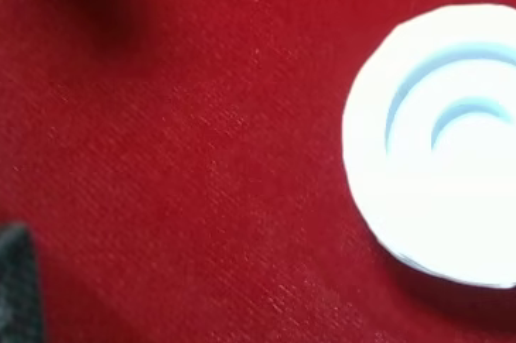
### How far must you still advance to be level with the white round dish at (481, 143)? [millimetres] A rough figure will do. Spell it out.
One hundred ninety-six millimetres.

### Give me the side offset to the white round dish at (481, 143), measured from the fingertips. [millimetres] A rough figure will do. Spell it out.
Right by fifty-two millimetres.

